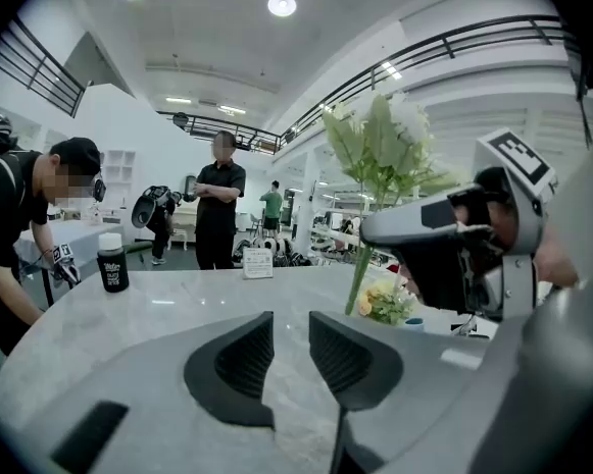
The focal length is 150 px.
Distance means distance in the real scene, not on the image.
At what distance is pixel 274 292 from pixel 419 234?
1.545 ft

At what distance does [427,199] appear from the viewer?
9.5cm

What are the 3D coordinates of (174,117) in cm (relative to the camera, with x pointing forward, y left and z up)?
(307.7, 356.3, 353.0)

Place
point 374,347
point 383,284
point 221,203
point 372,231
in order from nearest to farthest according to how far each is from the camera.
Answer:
1. point 374,347
2. point 372,231
3. point 383,284
4. point 221,203

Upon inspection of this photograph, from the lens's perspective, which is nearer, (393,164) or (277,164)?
(393,164)

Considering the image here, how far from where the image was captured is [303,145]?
3.208 m

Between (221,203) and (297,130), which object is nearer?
(221,203)

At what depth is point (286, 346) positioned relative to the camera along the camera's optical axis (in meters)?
0.283

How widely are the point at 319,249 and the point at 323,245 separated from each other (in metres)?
0.119

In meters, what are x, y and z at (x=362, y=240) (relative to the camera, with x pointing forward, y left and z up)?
(0.134, -0.060, -0.003)

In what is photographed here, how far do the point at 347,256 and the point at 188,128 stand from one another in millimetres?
5470

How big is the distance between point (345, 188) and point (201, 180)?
2215mm

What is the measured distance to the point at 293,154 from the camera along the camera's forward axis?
363.5 centimetres

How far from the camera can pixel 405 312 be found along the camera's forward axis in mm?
365

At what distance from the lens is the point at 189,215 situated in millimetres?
2608

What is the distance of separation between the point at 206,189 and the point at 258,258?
77.7cm

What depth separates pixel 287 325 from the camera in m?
0.347

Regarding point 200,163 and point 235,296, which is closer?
point 235,296

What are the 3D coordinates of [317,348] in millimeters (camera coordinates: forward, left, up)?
(96, -16, -79)

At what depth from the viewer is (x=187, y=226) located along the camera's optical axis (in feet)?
8.764

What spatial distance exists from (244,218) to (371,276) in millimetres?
4888

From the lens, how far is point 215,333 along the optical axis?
0.226 feet

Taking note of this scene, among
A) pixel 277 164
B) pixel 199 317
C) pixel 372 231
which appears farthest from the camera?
pixel 277 164
